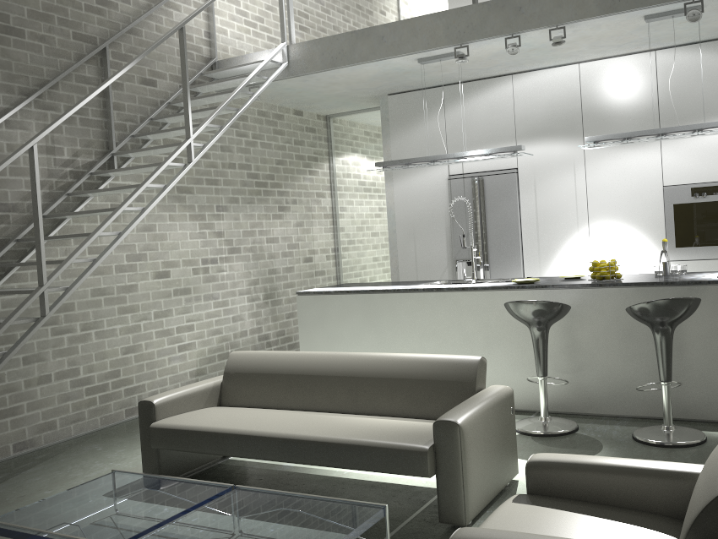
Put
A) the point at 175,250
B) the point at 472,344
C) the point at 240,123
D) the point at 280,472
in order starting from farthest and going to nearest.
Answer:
the point at 240,123
the point at 175,250
the point at 472,344
the point at 280,472

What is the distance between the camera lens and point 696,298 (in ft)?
15.2

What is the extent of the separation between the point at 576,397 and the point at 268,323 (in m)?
3.72

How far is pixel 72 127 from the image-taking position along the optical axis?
237 inches

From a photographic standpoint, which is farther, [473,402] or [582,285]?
[582,285]

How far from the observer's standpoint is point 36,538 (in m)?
3.19

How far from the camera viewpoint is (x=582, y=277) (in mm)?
6153

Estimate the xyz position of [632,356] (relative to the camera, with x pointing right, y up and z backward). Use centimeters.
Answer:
(196, -62, -537)

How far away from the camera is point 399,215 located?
27.2 feet

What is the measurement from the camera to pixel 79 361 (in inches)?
237

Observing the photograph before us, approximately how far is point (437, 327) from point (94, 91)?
3.13 metres

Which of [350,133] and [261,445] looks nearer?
[261,445]

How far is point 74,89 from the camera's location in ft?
19.8

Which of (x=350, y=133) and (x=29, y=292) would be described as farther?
(x=350, y=133)

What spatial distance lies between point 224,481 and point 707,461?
299 centimetres

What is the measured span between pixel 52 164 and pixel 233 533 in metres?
3.85

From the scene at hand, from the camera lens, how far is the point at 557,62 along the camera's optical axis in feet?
23.8

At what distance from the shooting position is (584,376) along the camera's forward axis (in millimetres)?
5546

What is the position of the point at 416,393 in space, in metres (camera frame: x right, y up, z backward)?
(0.33, -0.71, -4.30)

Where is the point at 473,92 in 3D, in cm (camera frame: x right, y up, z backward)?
(120, 185, -779)

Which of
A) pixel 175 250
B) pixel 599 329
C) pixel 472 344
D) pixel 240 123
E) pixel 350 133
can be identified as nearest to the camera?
pixel 599 329

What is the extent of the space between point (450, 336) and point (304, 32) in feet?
15.6

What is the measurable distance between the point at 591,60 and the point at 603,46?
22.1 inches
